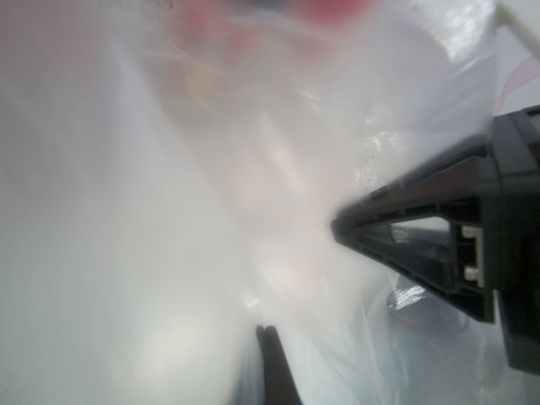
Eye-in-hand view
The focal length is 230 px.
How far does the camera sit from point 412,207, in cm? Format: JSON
{"answer_cm": 12}
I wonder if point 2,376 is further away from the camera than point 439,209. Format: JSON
{"answer": true}
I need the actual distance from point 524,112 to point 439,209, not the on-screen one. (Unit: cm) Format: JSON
{"answer_cm": 7}
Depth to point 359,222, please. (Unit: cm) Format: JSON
{"answer_cm": 15}
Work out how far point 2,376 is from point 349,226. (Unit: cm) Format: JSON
{"answer_cm": 30}
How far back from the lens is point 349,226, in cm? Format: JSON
{"answer_cm": 16}
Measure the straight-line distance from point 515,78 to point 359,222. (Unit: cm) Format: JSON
{"answer_cm": 57}
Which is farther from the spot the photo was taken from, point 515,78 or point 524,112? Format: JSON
{"answer": "point 515,78"}
